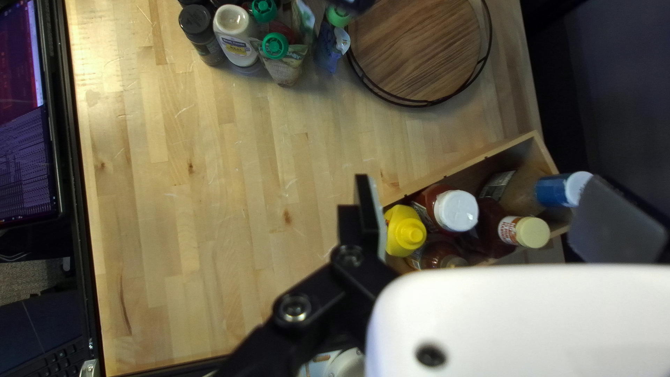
Q: From the camera's point of view, is the spot at pixel column 273, row 24 or the spot at pixel column 95, row 202 farther away?
A: spot at pixel column 95, row 202
Q: Depth of the spot at pixel column 533, row 107 from the viewer, in cm? Just the number.
A: 64.3
Q: depth of the spot at pixel column 237, row 308
Give it in cm. Just the number.
A: 58.0
Q: Find the distance between the spot at pixel column 231, row 263 and the spot at pixel column 237, row 308. Give it in cm. Just the number.
A: 7.1
Q: Checking: how far is the spot at pixel column 20, row 156 from my camera right now, in cm? Just the number.
A: 58.6
Q: Report the depth value at the spot at pixel column 52, row 147. Give it in cm. Just the number.
A: 55.5
